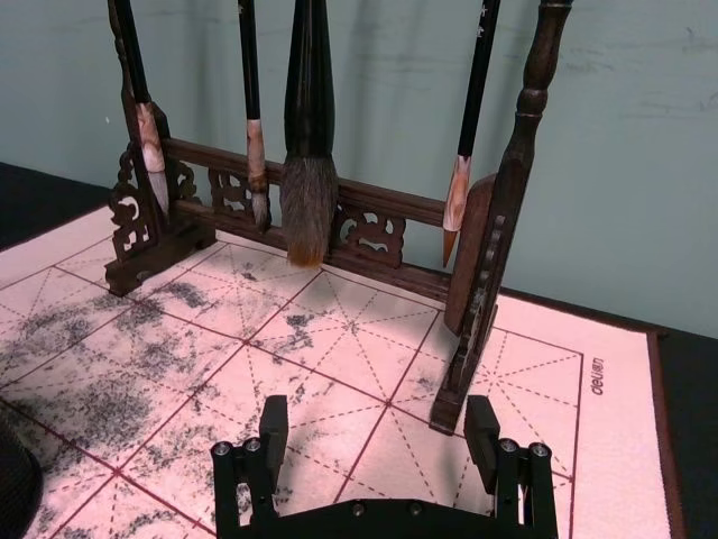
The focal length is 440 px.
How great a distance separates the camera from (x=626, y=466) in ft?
0.734

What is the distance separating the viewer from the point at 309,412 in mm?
245

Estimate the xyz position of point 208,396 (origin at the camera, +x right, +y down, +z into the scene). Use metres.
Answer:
(-0.084, 0.072, 0.251)

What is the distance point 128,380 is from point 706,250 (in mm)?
383

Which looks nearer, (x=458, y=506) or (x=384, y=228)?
(x=458, y=506)

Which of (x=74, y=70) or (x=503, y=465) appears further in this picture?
(x=74, y=70)

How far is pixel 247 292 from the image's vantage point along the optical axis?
13.18 inches

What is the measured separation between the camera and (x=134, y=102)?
0.935 feet

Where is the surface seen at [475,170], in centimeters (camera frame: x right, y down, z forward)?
(9.1, -7.6, 33.6)

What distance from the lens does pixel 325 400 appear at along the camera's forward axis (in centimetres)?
25.2

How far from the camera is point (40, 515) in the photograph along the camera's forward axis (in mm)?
195

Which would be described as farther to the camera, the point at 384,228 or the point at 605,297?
the point at 605,297

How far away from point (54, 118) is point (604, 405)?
23.02 inches

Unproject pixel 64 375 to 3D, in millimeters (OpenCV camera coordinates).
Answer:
(-174, 63, 261)

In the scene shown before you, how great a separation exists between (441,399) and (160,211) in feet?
0.786

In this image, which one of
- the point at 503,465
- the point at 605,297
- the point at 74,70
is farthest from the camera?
the point at 74,70

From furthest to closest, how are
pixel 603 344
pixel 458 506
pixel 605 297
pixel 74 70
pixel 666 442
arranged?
pixel 74 70 → pixel 605 297 → pixel 603 344 → pixel 666 442 → pixel 458 506

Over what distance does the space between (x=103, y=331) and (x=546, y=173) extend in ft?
1.069

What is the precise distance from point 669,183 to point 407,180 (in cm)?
18.0

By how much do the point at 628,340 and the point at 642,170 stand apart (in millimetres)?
116

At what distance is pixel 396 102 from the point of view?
334 millimetres

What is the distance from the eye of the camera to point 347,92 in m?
0.344

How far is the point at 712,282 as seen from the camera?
0.305 metres
